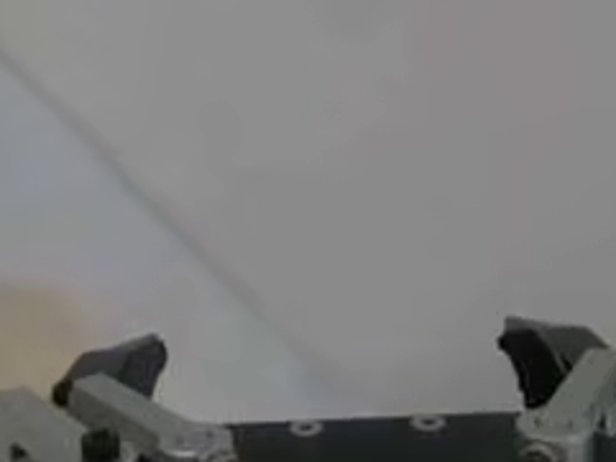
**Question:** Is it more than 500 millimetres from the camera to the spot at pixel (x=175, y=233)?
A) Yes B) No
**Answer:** A

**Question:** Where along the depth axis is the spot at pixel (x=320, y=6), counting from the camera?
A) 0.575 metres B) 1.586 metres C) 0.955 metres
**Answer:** A

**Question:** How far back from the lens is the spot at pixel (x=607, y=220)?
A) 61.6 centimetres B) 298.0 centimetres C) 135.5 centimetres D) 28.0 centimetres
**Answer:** A

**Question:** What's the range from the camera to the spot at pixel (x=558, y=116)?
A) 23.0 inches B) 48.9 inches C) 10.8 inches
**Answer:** A

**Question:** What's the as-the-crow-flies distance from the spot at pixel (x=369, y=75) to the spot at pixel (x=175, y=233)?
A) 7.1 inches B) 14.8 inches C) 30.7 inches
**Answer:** A

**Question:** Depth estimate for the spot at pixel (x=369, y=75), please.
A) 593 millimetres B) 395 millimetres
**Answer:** A

